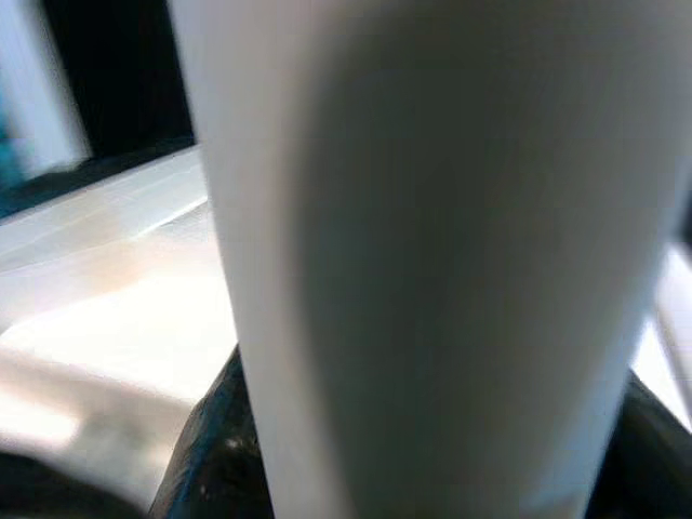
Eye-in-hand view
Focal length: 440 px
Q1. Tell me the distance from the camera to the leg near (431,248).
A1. around 0.050 m

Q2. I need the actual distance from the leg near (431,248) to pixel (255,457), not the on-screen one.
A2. around 0.041 m

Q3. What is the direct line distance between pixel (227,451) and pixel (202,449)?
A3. around 0.004 m

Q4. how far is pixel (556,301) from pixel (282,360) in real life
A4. around 0.039 m

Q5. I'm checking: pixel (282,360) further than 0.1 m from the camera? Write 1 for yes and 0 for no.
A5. 0

